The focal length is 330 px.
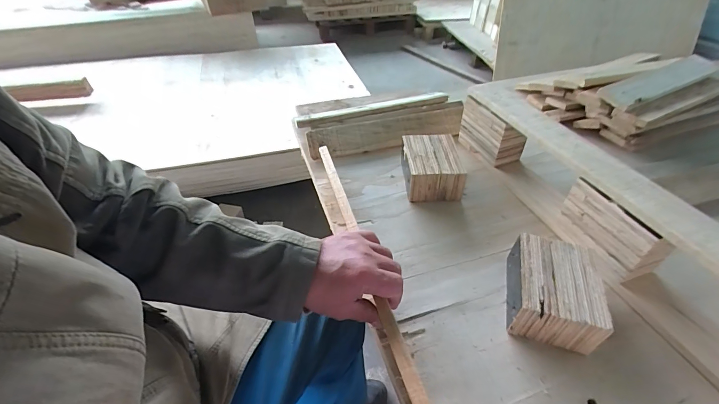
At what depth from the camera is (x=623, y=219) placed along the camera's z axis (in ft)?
1.42

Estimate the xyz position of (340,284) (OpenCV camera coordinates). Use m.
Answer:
(-0.021, 0.090, 0.361)

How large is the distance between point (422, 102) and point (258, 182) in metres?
0.94

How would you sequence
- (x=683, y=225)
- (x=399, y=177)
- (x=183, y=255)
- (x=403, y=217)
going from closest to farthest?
(x=183, y=255) < (x=683, y=225) < (x=403, y=217) < (x=399, y=177)

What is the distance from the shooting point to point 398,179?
0.65 m

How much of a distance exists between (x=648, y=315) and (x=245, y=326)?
1.765 feet

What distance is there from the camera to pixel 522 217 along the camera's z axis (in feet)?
1.86

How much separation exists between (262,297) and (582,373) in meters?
0.37

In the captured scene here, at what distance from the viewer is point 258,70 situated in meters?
2.34

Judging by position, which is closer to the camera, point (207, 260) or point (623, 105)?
point (207, 260)

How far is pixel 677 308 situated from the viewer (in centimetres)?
43.3

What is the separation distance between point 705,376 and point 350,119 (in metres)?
0.68

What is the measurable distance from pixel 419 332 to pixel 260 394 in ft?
0.72

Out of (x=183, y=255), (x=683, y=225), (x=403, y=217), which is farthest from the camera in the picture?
(x=403, y=217)

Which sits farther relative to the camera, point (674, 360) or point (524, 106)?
point (524, 106)

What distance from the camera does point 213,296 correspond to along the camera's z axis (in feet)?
1.15

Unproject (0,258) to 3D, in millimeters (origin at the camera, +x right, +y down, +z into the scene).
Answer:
(-162, 25, 151)

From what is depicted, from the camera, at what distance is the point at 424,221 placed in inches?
22.40

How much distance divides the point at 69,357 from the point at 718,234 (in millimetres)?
580

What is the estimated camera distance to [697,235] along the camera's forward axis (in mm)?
367

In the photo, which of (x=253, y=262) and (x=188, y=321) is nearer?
(x=253, y=262)

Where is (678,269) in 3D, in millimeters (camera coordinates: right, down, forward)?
(445, 94, 466)

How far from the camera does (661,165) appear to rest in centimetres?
67.0
